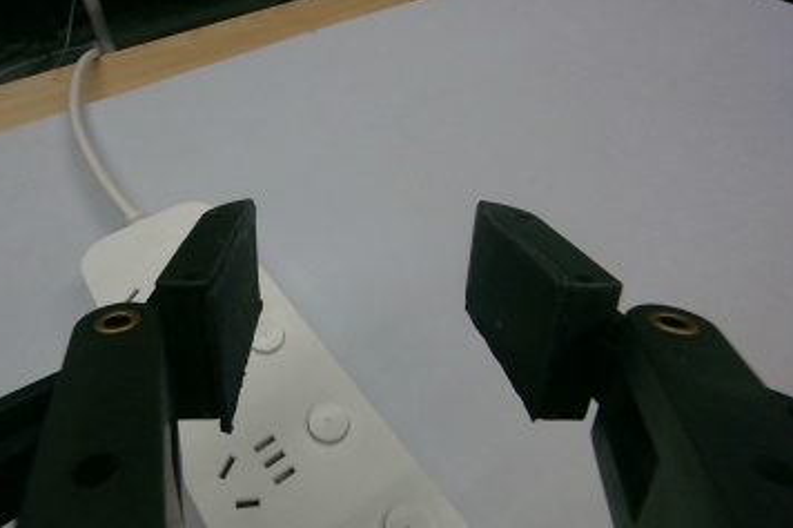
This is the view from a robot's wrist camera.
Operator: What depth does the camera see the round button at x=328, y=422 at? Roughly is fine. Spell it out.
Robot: seventeen centimetres
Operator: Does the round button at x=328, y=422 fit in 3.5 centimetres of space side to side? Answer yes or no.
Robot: yes
